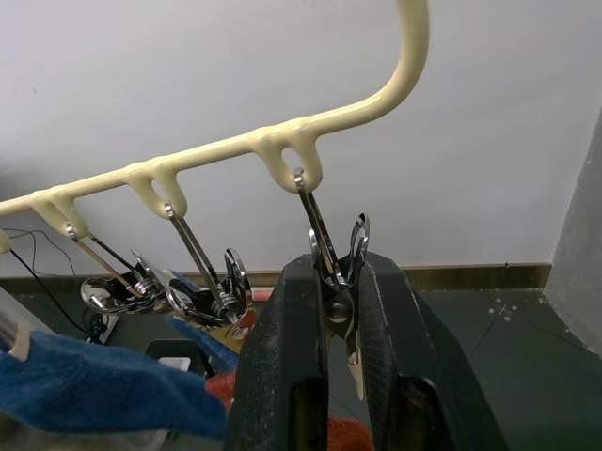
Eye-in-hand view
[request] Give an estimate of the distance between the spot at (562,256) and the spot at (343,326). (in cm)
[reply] ~106.0 cm
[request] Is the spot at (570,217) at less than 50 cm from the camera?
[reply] Nope
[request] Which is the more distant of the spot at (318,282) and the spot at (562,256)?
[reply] The spot at (562,256)
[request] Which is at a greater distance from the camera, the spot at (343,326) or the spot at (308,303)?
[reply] The spot at (343,326)
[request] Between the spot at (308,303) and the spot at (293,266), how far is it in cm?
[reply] ~1.6 cm
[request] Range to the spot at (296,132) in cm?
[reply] ~9.9 cm
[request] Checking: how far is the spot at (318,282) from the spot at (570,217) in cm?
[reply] ~101.4 cm
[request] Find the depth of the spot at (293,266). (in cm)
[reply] ~8.8 cm
